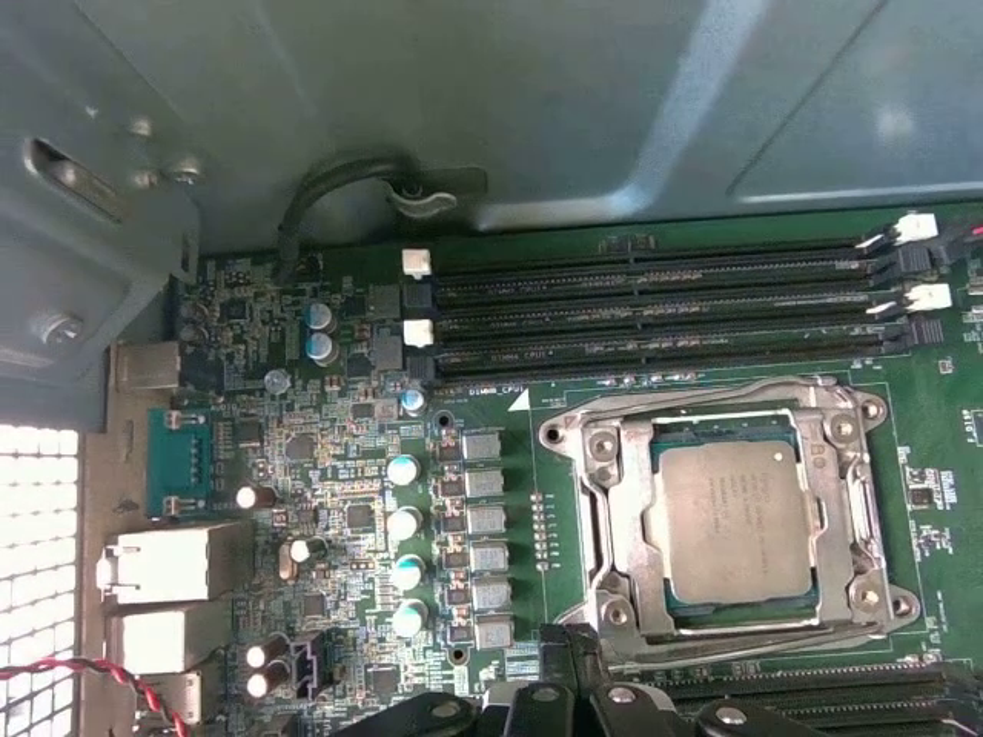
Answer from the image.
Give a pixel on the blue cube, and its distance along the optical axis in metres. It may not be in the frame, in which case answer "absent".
absent
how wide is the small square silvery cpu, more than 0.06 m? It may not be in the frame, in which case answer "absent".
no
